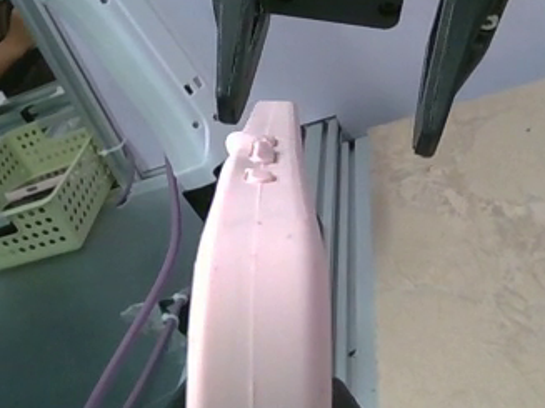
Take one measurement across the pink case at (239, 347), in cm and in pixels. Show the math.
True span ≈ 1.4 cm
Edges: (189, 347), (330, 347)
Apparent span = 330 − 189 = 141 px
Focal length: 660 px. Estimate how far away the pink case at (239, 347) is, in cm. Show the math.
Depth = focal length × true span / apparent span = 660 × 1.4 / 141 = 6.6 cm
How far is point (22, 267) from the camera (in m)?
0.832
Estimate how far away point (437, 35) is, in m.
0.187
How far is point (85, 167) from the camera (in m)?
0.848
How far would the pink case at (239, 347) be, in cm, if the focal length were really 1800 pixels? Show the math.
Depth = focal length × true span / apparent span = 1800 × 1.4 / 141 = 17.9 cm
